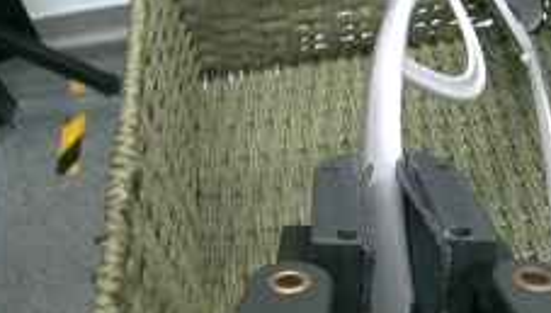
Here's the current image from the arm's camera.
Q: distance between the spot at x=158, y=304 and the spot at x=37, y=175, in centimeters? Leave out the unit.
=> 113.6
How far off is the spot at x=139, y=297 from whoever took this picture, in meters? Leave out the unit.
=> 0.158
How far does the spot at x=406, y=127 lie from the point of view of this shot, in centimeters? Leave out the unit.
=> 32.0
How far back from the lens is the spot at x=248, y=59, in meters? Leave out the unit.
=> 0.365
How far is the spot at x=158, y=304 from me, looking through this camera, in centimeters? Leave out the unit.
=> 17.7
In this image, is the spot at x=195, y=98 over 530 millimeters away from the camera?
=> No
